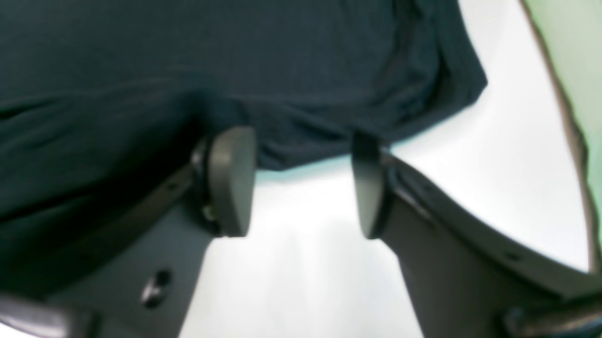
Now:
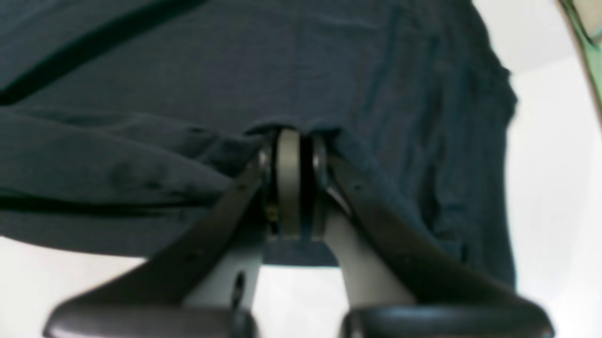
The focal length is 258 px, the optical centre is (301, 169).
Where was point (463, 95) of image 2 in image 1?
out of view
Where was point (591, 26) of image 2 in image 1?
out of view
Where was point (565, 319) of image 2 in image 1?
[485, 125]
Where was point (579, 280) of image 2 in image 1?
[495, 97]
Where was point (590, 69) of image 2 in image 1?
out of view
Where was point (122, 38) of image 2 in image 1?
out of view
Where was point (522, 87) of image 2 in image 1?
out of view
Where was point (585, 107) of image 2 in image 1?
out of view
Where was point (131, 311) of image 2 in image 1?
on the gripper
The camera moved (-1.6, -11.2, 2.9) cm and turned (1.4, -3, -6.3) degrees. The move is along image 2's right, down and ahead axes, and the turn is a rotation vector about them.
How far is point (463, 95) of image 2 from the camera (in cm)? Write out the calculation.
In image 1: out of view, so can't triangulate
Depth by eye ~ 20.1 cm
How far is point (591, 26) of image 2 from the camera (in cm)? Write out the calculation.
In image 1: out of view, so can't triangulate
Depth by eye ~ 23.2 cm
